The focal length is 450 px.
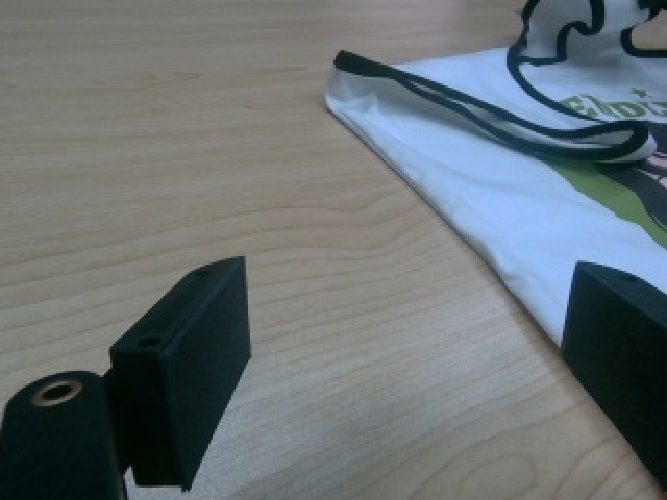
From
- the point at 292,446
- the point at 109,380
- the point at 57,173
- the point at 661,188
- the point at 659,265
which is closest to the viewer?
the point at 109,380

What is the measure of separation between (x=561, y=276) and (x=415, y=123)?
12.8 cm

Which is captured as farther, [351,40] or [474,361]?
[351,40]

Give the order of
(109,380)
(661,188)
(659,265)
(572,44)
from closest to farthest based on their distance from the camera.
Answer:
(109,380), (659,265), (661,188), (572,44)

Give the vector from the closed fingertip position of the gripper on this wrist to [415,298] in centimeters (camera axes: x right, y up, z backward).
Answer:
(1.3, -1.1, -5.3)

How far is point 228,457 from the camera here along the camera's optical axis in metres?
0.120

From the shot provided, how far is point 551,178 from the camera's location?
0.754ft

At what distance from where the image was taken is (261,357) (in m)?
0.143

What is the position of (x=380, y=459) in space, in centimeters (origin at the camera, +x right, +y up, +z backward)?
(1.3, -5.7, -12.1)

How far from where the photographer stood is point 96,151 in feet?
0.726

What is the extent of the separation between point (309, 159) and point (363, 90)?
68 mm

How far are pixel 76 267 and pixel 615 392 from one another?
0.168 meters

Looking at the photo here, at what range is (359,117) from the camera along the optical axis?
259 mm

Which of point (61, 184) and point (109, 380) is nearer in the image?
point (109, 380)

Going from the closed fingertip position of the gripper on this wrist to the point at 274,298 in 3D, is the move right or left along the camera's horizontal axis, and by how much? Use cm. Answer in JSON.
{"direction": "left", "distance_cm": 3.8}

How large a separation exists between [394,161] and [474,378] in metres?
0.123

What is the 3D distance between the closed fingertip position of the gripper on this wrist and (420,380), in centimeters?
4.5

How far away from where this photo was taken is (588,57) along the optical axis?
1.180 ft

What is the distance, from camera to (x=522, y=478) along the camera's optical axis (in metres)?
0.119

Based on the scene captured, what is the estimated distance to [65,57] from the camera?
0.300 m

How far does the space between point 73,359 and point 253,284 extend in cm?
5.9

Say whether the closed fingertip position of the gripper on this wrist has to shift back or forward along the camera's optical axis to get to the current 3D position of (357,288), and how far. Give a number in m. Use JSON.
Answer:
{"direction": "forward", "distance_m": 0.055}

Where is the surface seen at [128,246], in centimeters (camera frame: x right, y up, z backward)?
(-7.7, 0.1, -17.5)

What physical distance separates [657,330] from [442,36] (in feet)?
1.295

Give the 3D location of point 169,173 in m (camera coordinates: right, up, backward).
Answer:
(-0.075, 0.035, -0.211)

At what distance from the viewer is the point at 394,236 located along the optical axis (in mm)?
190
